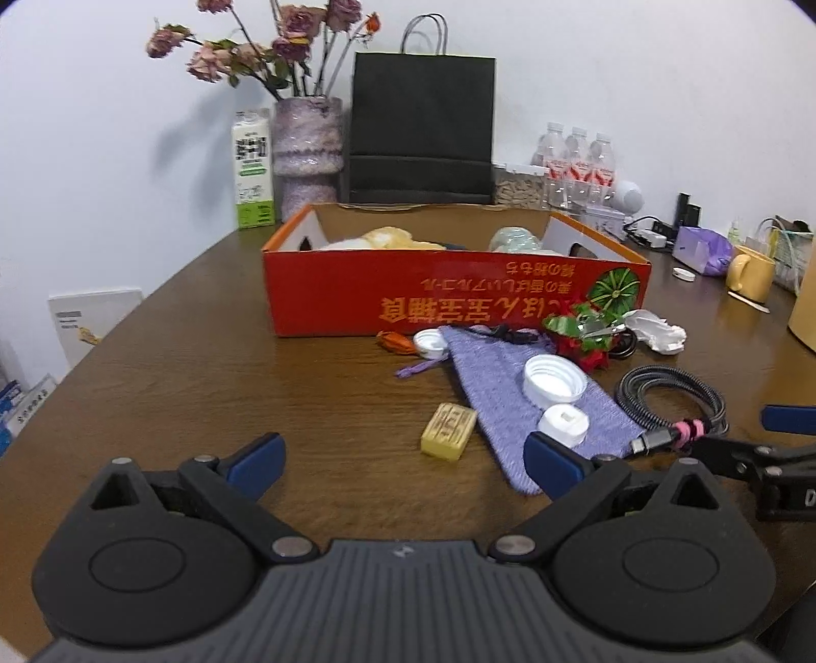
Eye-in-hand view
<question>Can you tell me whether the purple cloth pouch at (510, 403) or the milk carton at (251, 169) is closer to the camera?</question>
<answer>The purple cloth pouch.</answer>
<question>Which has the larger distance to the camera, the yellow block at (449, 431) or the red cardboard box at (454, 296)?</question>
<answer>The red cardboard box.</answer>
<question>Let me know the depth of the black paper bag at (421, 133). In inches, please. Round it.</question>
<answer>23 inches.</answer>
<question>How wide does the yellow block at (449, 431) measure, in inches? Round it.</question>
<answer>1 inch.</answer>
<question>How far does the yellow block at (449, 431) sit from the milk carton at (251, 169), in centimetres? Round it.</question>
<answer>64 centimetres.</answer>
